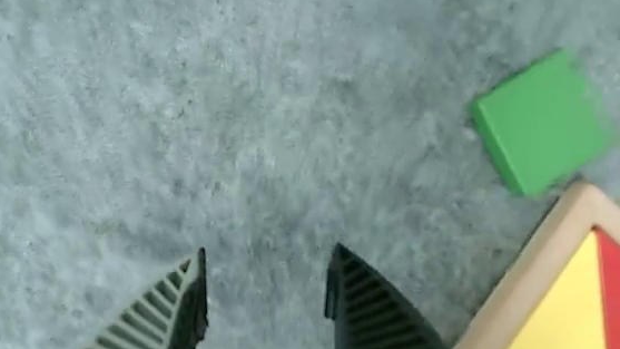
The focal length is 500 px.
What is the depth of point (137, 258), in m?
0.149
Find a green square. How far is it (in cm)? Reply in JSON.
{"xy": [542, 123], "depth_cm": 15.2}
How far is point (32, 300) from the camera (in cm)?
14.8
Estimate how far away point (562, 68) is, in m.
0.153
